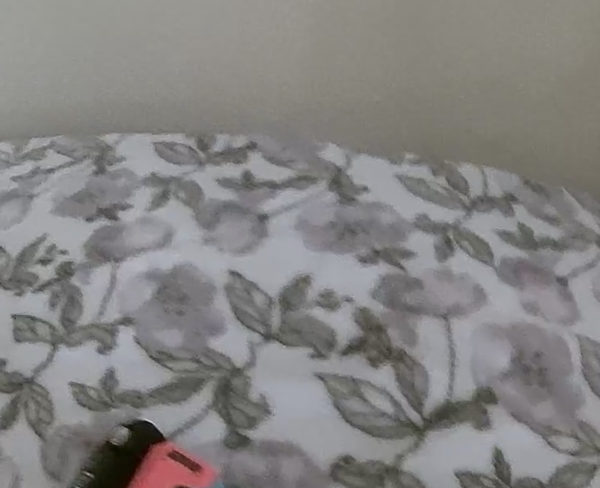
Guess how far the point at [444, 473] is from the lens. Give it in cm. Just the number.

21.6

Judge whether the point at [503, 211] lies more than 19 centimeters away from the camera.

yes

How far is the point at [72, 189] to the point at [306, 458] (cm)? Just the number.

30.8

Find the distance between the point at [113, 58] and the point at [444, 473]. Give it in cm. Just the number.

45.3

